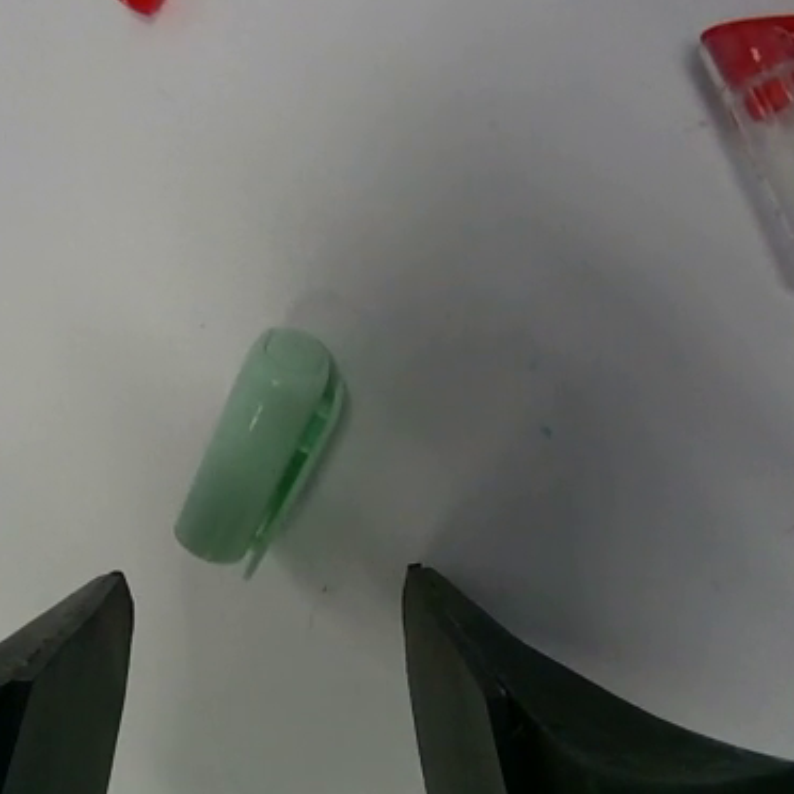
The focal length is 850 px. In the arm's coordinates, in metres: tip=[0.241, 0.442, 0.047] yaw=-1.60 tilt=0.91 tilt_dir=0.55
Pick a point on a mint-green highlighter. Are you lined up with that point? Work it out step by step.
Mint-green highlighter: pixel (280, 415)
Where the gripper would land if lowered vertically: (316, 570)
Gap right in the picture ≈ 0.004 m
Gap up in the picture ≈ 0.031 m
Picture right, in the arm's axes = (cos(yaw), sin(yaw)) = (cos(-1.60), sin(-1.60)) = (-0.029, -1.000)
Picture up, in the arm's axes = (-sin(yaw), cos(yaw)) = (1.000, -0.029)
Move = gap right * picture right + gap up * picture up = 0.004 * (-0.029, -1.000) + 0.031 * (1.000, -0.029) = (0.031, -0.005) m
New position = tip + move = (0.241, 0.442) + (0.031, -0.005) = (0.272, 0.437) m
Distance to move = sqrt(0.031^2 + (-0.005)^2) = 0.031 m
Lined up (within 0.02 m)? 0.031 >= 0.02, so no
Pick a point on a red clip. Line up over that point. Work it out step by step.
Red clip: pixel (745, 48)
Where the gripper would land if lowered vertically: (316, 570)
Gap right in the picture ≈ 0.070 m
Gap up in the picture ≈ 0.078 m
Picture right, in the arm's axes = (cos(yaw), sin(yaw)) = (cos(-1.60), sin(-1.60)) = (-0.029, -1.000)
Picture up, in the arm's axes = (-sin(yaw), cos(yaw)) = (1.000, -0.029)
Move = gap right * picture right + gap up * picture up = 0.070 * (-0.029, -1.000) + 0.078 * (1.000, -0.029) = (0.076, -0.072) m
New position = tip + move = (0.241, 0.442) + (0.076, -0.072) = (0.317, 0.370) m
Distance to move = sqrt(0.076^2 + (-0.072)^2) = 0.105 m
Lined up before moving (within 0.02 m)? 0.105 >= 0.02, so no
